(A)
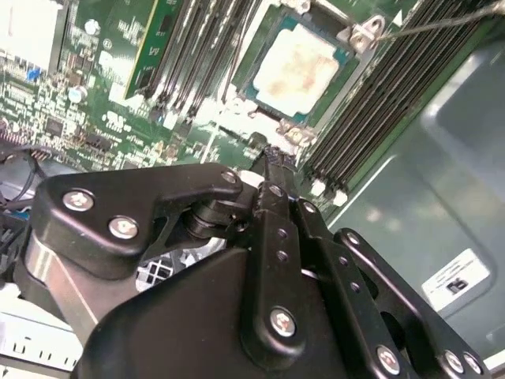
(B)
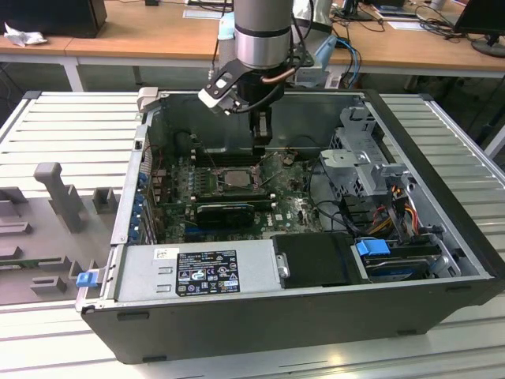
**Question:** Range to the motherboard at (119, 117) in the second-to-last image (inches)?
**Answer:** 8.6 inches

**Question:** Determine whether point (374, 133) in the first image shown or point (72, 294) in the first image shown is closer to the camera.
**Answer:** point (72, 294) in the first image shown

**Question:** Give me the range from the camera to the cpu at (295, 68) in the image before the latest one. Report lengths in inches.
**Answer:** 7.5 inches

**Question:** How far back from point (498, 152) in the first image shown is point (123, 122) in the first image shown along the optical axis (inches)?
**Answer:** 2.6 inches

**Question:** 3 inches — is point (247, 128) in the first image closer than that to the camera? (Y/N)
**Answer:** N

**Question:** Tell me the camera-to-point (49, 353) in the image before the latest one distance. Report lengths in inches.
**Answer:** 9.3 inches

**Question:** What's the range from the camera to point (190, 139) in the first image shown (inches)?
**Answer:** 8.9 inches

